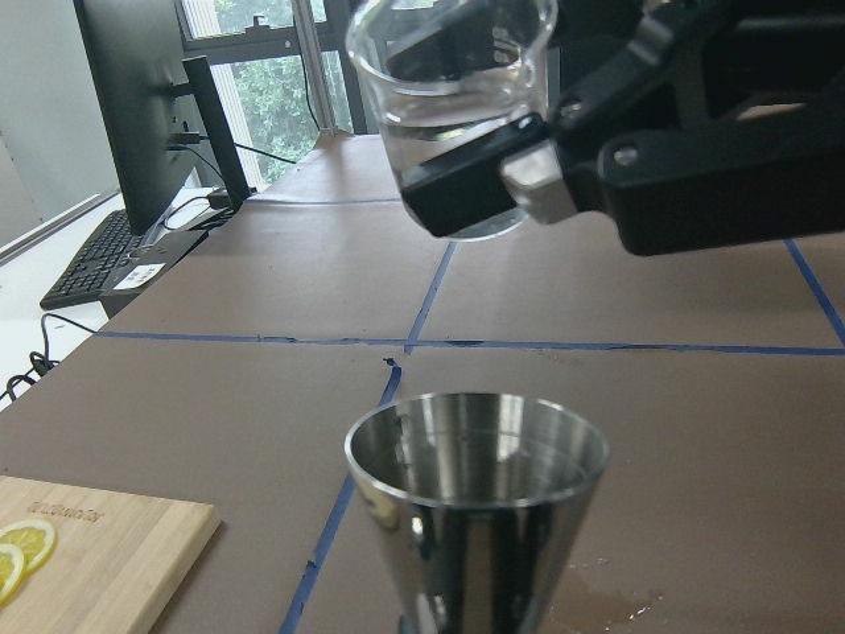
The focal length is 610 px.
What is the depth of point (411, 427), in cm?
21.8
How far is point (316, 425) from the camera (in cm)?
54.2
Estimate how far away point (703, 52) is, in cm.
13.8
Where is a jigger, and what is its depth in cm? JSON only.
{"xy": [475, 509], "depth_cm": 15.9}
